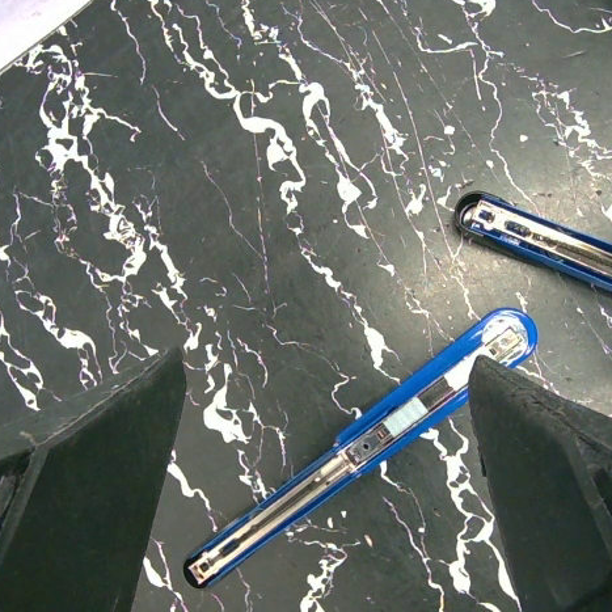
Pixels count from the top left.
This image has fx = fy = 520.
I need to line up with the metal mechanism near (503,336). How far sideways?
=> 11.1 centimeters to the right
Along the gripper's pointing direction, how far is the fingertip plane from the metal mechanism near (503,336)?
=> 11.1 centimeters
